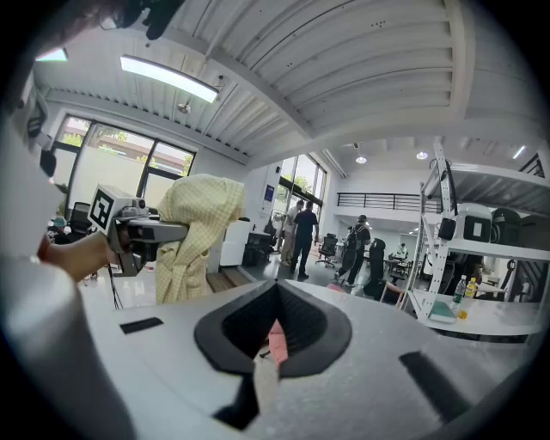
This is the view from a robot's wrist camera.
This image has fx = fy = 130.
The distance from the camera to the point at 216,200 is 0.169 meters.
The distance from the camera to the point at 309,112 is 1.458 meters.
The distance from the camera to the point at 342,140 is 1.518 meters.
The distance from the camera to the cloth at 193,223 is 0.181 meters.
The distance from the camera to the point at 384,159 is 5.567 meters.
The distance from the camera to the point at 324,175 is 6.747 meters.
